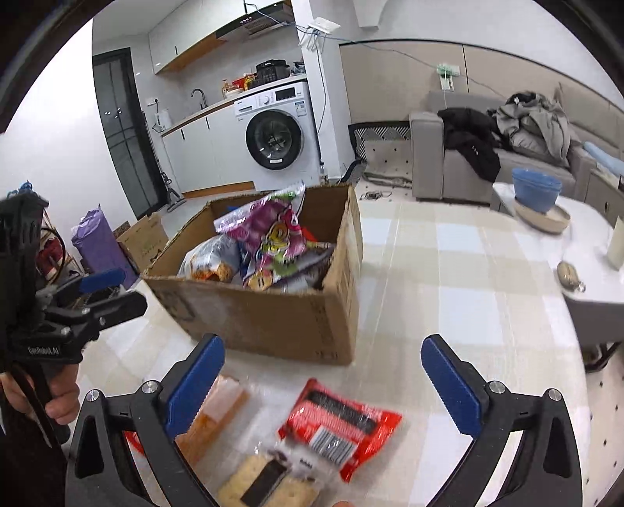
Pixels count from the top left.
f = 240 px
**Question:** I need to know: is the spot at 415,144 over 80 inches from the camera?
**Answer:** No

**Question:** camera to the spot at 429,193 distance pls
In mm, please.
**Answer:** 1418 millimeters

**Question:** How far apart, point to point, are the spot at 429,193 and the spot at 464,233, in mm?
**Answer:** 1262 millimeters

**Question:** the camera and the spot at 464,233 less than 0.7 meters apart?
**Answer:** Yes

